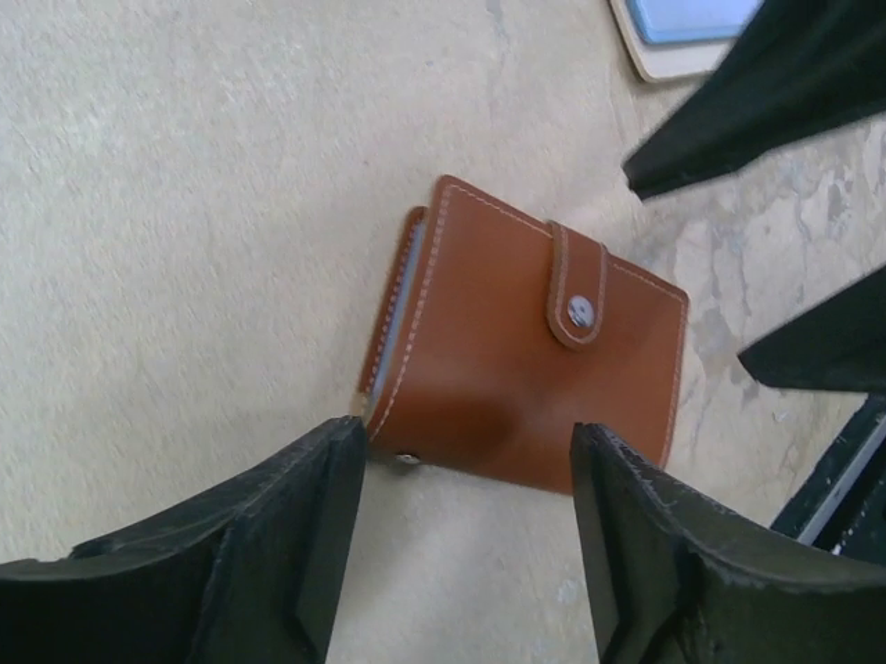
If I flick the bare silver stud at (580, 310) sideways toward whichever left-or-right border of the image is closest, does it go left or right?
=> Right.
If the right half of the photo were blacked out, could you still see the bare silver stud?
=> No.
